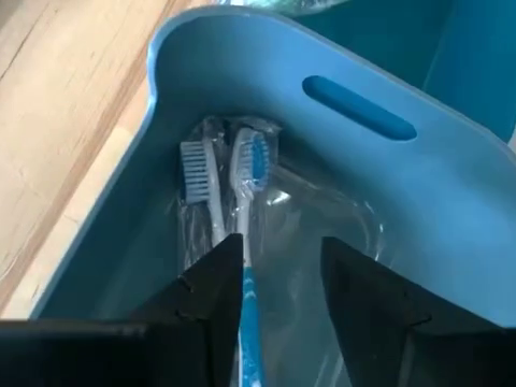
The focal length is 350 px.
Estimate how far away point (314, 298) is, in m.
0.172
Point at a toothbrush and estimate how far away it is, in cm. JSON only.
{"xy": [200, 171], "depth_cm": 16.3}
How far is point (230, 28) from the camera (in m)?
0.110
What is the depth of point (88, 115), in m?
0.173
